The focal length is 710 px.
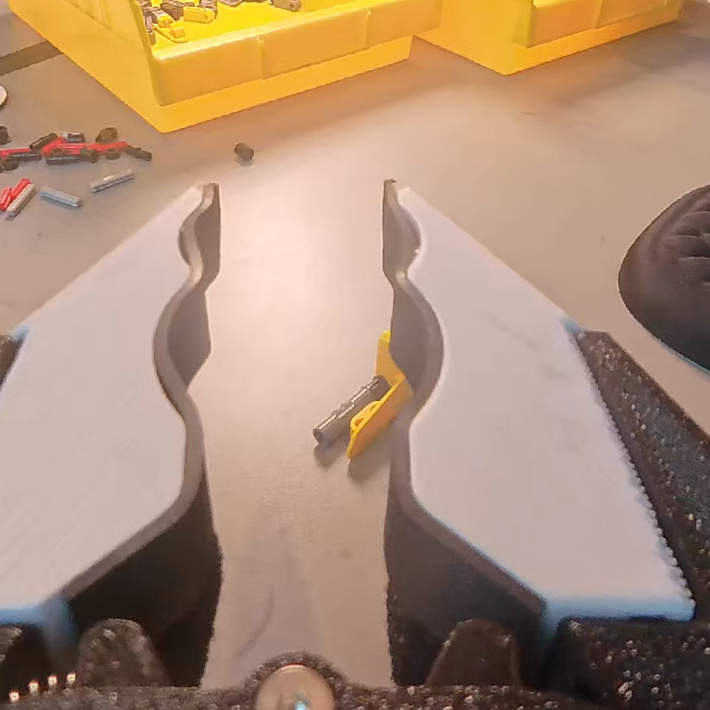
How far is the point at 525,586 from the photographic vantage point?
0.227 ft

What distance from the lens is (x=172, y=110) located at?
1.200 ft

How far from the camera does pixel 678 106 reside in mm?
421

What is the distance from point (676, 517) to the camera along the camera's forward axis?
7.6cm
